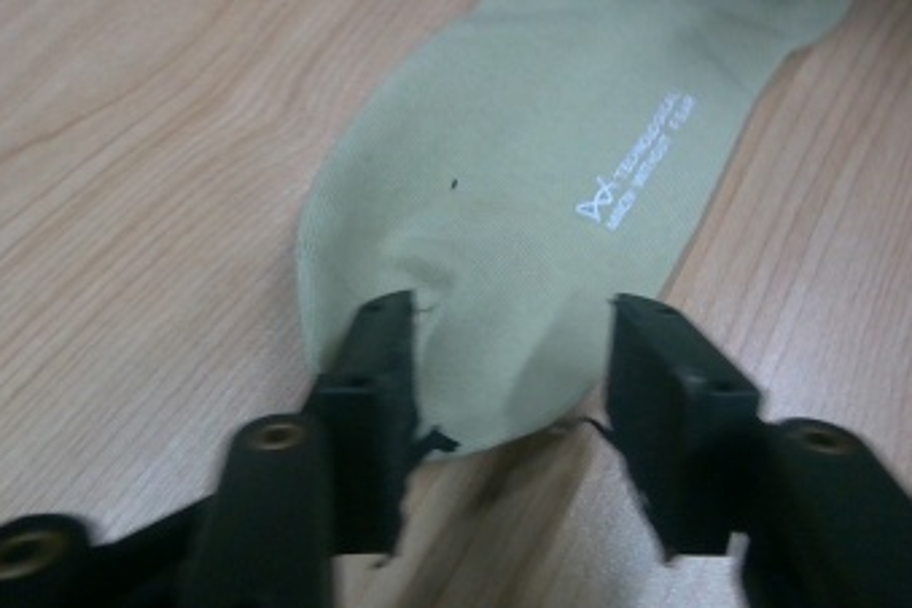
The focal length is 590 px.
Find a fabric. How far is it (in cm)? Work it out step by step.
Location: (512, 189)
Edge pixels: (405, 66), (683, 251)
Size in pixels = sqrt((683 - 405)^2 + (251 - 66)^2) = 334 px
Actual size ≈ 8.1 cm
Distance = focal length * actual size / size in pixels = 590 * 8.1 / 334 = 14.3 cm
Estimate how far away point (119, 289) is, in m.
0.13
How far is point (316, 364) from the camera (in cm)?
10.7
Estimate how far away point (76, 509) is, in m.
0.11
